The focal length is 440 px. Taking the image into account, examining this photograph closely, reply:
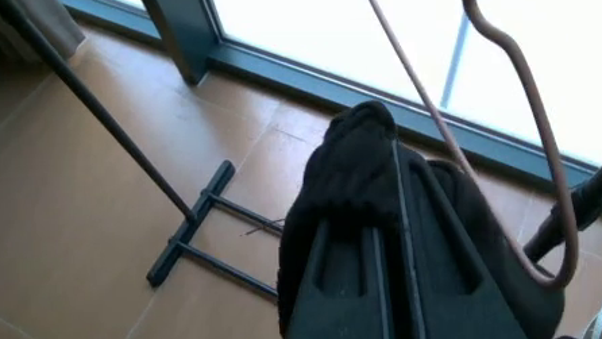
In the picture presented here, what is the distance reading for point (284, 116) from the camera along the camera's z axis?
4.909 feet

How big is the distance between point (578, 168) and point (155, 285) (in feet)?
4.096

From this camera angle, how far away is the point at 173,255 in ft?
4.154

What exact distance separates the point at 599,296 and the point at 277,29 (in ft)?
4.147

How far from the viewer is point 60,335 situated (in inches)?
47.78

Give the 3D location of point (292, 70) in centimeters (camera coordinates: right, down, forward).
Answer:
(-2.6, -34.3, 153.8)

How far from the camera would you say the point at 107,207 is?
1.405 metres

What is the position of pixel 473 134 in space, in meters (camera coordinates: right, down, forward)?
(0.527, -0.108, 1.290)

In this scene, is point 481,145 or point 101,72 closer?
point 481,145

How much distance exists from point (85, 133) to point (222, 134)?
47.5cm

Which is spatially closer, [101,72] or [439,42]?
[439,42]

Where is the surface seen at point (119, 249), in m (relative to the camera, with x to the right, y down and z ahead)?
(-0.524, 0.233, 1.324)

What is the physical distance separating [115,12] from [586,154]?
1796mm

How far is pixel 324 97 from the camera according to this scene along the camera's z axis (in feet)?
4.713

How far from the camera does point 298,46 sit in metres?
1.519

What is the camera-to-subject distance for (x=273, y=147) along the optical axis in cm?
143.3

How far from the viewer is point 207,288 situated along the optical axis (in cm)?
122.4

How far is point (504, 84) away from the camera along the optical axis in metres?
1.164

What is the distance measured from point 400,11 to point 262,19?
21.07 inches

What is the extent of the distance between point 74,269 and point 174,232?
0.955 feet
